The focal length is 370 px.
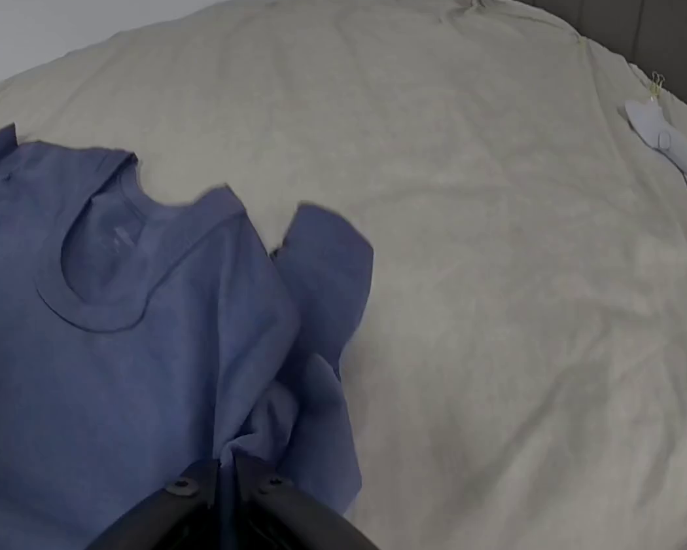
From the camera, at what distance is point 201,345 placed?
0.154 meters

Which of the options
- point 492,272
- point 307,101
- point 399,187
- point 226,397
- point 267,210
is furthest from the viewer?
point 307,101

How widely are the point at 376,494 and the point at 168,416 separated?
3.77 inches

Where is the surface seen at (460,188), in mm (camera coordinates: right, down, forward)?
(84, -60, 256)

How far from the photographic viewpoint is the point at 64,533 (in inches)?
4.06

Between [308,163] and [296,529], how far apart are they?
0.243m

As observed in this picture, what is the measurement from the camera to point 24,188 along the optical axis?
9.29 inches

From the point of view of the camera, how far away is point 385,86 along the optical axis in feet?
1.163

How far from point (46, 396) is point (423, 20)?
72.9 cm

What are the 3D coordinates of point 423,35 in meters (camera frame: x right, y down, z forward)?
(0.144, -0.356, 0.495)

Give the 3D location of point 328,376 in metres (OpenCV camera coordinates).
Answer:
(-0.005, 0.042, 0.150)

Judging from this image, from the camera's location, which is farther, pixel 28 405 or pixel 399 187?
pixel 399 187

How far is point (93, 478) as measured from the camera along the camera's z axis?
122 mm

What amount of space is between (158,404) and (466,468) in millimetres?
140

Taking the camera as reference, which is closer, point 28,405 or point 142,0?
point 28,405

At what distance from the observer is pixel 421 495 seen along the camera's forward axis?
13.9cm

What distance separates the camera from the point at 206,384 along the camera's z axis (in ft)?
0.474

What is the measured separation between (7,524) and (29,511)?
0.017 metres

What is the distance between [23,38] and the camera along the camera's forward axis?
675 millimetres

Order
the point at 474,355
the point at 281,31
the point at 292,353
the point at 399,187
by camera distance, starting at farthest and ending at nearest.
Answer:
the point at 281,31
the point at 399,187
the point at 474,355
the point at 292,353

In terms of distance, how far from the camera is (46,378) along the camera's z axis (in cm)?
14.5

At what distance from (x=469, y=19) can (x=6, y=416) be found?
837 mm

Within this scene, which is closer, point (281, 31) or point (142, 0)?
point (281, 31)
